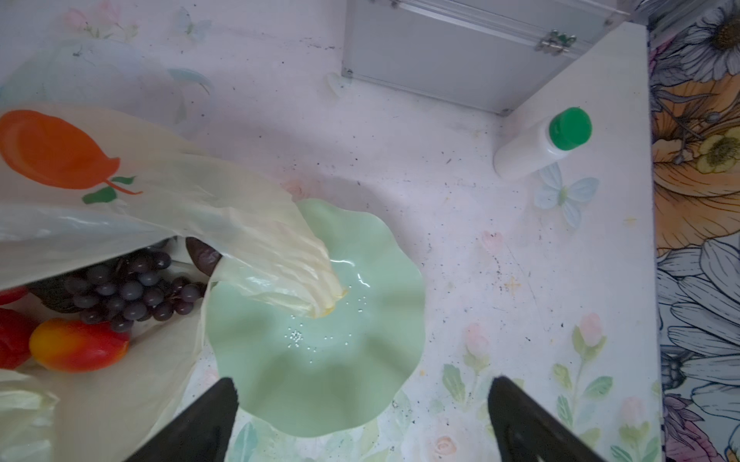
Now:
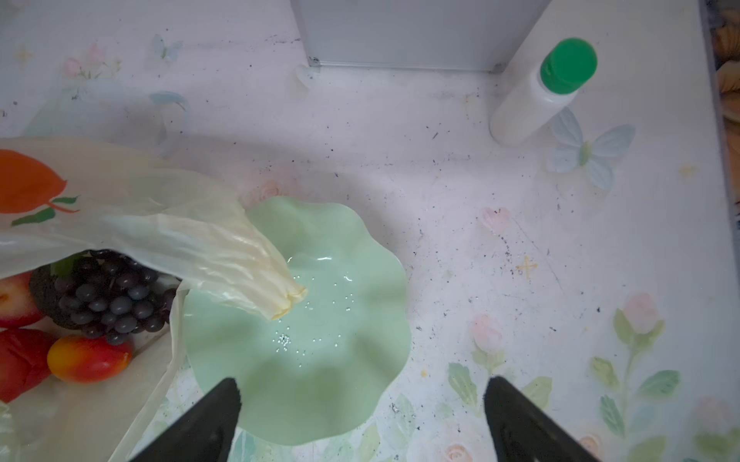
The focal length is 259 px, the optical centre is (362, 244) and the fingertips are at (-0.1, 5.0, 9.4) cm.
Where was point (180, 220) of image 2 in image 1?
[251, 216]
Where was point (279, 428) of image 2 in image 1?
[295, 419]
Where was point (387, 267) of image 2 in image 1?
[407, 276]
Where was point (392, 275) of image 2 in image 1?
[411, 283]
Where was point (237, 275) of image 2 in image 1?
[306, 275]
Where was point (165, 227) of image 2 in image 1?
[239, 222]
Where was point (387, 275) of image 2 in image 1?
[405, 282]
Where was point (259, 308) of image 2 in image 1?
[317, 305]
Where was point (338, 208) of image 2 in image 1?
[369, 217]
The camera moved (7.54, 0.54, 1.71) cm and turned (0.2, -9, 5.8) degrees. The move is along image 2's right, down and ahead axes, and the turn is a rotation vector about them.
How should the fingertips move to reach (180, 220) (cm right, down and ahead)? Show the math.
Same point in image 1: (251, 216)
Lens distortion: small
Corrected for the turn = (251, 216) rotated by (-0.2, 9, -5.8) degrees = (294, 227)
Parallax in x = 294 − 180 = 114 px
Pixels from centre = 294 − 362 = -68 px
Depth = (focal length × move right − pixels from centre × move ahead) ÷ parallax = (259 × 7.54 − (-68) × 1.71) ÷ 114 = (1952.86 − (-116.28)) ÷ 114 = 2069.14 ÷ 114 = 18.2 cm
Right of the camera = (x − centre x) × depth ÷ focal length = (180 − 362) × 18.2 ÷ 259 = -12.8 cm
Down from the camera = (y − centre y) × depth ÷ focal length = (220 − 244) × 18.2 ÷ 259 = -1.7 cm
Offset = (right, down, depth) − fingertips = (-12.8, -1.7, 18.2) − (-0.1, 5.0, 9.4) = (-12.7, -6.7, 8.8) cm
Between the fingers? no
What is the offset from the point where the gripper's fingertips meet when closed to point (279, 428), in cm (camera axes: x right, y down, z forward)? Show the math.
Same point in image 1: (295, 419)
Lens distortion: small
Corrected for the turn = (295, 419) rotated by (-0.2, 9, -5.8) degrees = (354, 420)
Parallax in x = 354 − 279 = 75 px
Pixels from centre = 354 − 362 = -8 px
Depth = (focal length × move right − pixels from centre × move ahead) ÷ parallax = (259 × 7.54 − (-8) × 1.71) ÷ 75 = (1952.86 − (-13.68)) ÷ 75 = 1966.54 ÷ 75 = 26.2 cm
Right of the camera ≈ -8.4 cm
Down from the camera ≈ 17.4 cm
Offset = (right, down, depth) − fingertips = (-8.4, 17.4, 26.2) − (-0.1, 5.0, 9.4) = (-8.3, 12.4, 16.8) cm
Between the fingers? no
